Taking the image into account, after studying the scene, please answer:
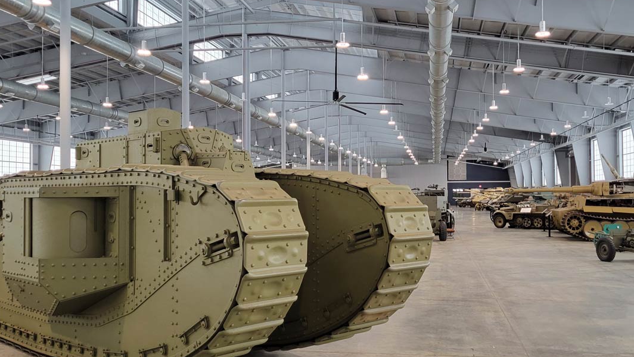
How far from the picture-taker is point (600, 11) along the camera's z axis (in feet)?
56.3

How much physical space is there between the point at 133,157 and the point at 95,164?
0.76 meters

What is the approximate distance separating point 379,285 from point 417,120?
4079 cm

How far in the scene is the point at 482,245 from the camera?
2112cm

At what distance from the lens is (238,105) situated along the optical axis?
3104cm

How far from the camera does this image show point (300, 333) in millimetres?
6742

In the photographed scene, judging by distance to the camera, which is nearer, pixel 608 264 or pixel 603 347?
pixel 603 347

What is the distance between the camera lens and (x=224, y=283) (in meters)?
4.82

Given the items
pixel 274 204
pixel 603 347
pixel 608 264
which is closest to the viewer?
pixel 274 204

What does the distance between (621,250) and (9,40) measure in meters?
23.5

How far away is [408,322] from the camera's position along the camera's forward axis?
8.72 m

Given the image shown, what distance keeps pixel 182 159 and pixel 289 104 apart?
35.1 metres

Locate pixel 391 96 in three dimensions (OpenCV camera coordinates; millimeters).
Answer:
(4227, -4643, 32723)

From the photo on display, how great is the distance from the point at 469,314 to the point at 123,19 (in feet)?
64.5

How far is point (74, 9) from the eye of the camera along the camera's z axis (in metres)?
18.5

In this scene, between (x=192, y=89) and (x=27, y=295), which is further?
(x=192, y=89)

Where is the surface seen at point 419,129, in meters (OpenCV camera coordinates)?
(8.63, -4.17, 48.86)

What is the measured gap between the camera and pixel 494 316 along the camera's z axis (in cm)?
912

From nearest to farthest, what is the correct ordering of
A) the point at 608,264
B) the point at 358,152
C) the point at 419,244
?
the point at 419,244
the point at 608,264
the point at 358,152

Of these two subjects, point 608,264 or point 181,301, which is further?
point 608,264

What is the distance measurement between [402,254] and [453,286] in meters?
6.62

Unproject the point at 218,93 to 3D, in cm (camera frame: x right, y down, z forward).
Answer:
(-476, -409, 2816)

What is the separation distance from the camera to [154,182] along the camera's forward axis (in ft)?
18.2
